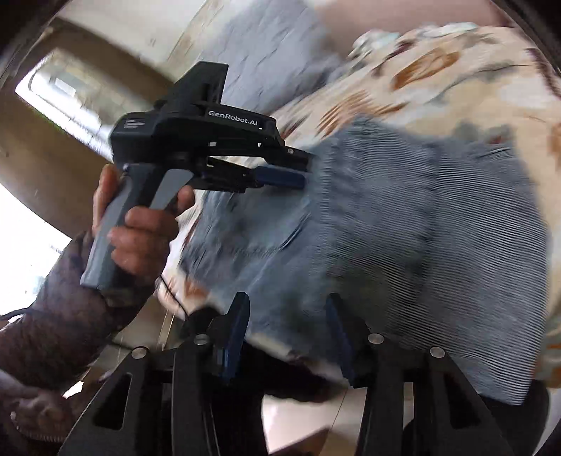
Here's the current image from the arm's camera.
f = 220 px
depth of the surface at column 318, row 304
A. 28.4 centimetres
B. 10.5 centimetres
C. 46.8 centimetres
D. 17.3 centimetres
D. 17.3 centimetres
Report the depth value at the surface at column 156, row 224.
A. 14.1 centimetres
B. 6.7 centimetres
A. 14.1 centimetres
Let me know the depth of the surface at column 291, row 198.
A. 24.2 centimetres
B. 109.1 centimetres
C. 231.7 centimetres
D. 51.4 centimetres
A. 24.2 centimetres
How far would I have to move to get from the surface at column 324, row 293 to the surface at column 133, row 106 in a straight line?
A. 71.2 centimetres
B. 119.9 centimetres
B. 119.9 centimetres
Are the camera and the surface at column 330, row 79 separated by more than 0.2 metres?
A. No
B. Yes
B. Yes
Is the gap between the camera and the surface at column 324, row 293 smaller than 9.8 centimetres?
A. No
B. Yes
A. No
